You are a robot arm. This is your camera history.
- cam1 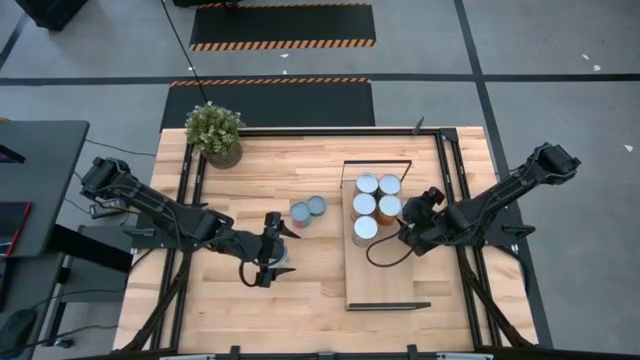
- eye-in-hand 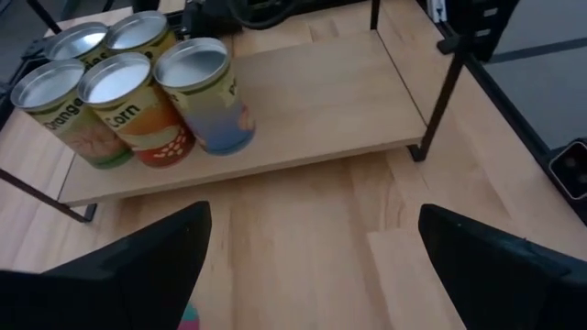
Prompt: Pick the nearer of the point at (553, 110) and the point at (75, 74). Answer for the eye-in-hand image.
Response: The point at (75, 74).

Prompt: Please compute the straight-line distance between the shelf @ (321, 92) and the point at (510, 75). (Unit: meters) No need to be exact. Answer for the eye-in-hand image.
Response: 1.64 metres.

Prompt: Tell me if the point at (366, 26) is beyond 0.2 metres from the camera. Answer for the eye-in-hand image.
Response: Yes.

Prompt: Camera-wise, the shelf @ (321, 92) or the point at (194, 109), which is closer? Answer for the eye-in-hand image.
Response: The point at (194, 109).

